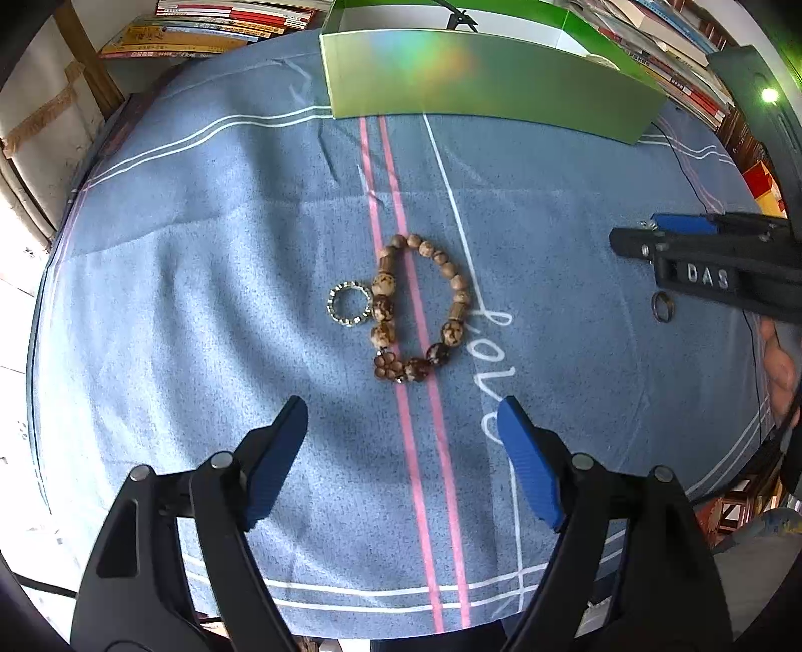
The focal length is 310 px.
Q1. would the jewelry seen at 388,367 be more than 3.4 in across
A1. no

Q2. In this picture, how far from the camera is the jewelry seen at 388,367?
A2. 5.3 in

